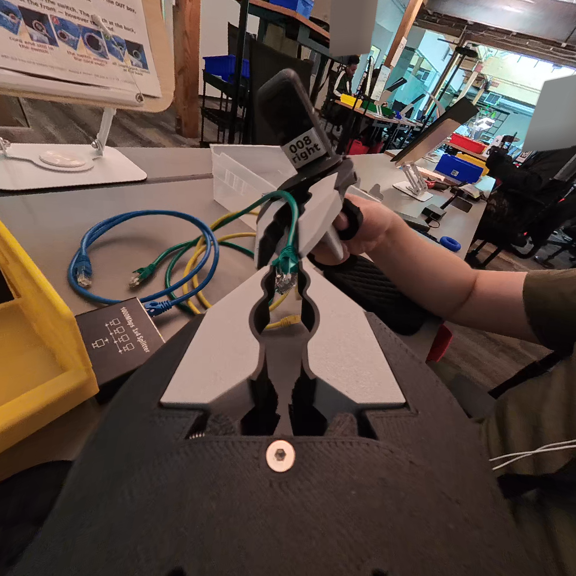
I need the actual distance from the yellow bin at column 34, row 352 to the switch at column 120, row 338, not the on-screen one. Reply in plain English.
The switch at column 120, row 338 lies at a distance from the yellow bin at column 34, row 352 of about 0.07 m.
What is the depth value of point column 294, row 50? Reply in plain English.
The depth of point column 294, row 50 is 2.49 m.
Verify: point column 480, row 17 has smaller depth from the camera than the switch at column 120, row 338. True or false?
false
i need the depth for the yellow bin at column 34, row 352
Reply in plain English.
The yellow bin at column 34, row 352 has a depth from the camera of 0.21 m.
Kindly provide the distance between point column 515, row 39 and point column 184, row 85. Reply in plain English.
The distance of point column 515, row 39 from point column 184, row 85 is about 6.12 m.
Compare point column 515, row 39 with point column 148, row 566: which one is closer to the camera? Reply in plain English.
Weighing point column 515, row 39 against point column 148, row 566 for camera distance, the nearer is point column 148, row 566.
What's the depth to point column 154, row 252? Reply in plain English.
Point column 154, row 252 has a depth from the camera of 0.35 m.
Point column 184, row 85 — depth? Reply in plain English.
The camera sees point column 184, row 85 at a depth of 2.48 m.
